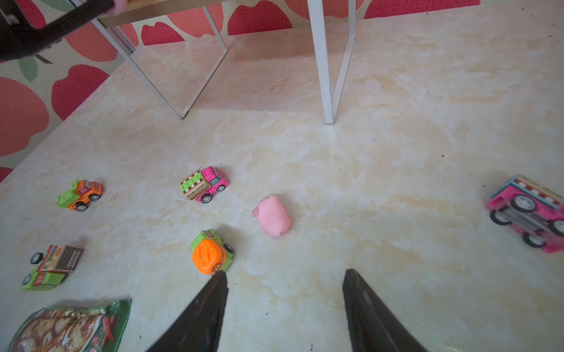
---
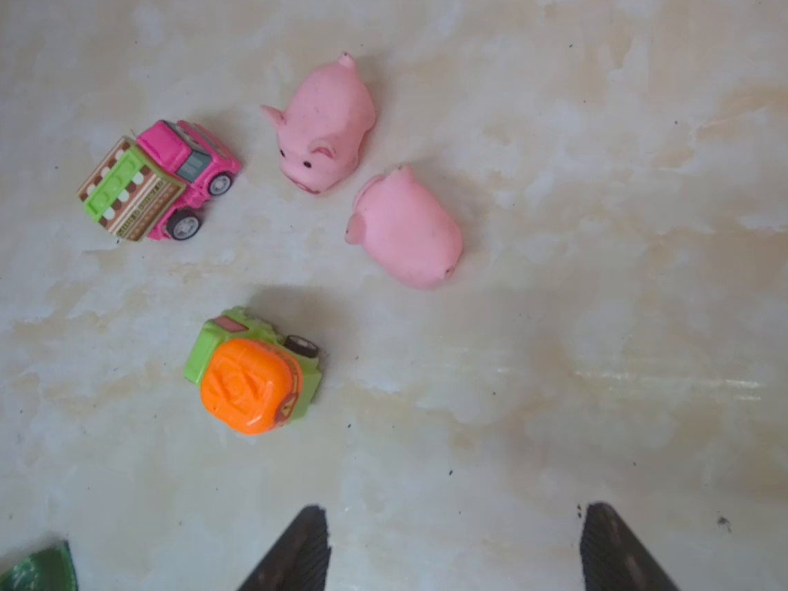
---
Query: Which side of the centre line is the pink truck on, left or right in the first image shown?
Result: right
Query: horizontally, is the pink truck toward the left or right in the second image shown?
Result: left
